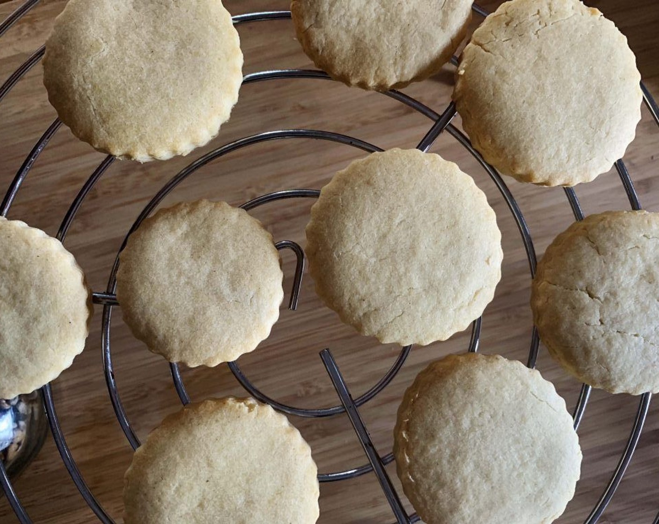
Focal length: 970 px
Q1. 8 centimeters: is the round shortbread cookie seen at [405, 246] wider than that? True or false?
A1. false

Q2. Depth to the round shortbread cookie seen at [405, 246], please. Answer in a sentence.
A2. It's roughly 31.3 centimeters from the lens.

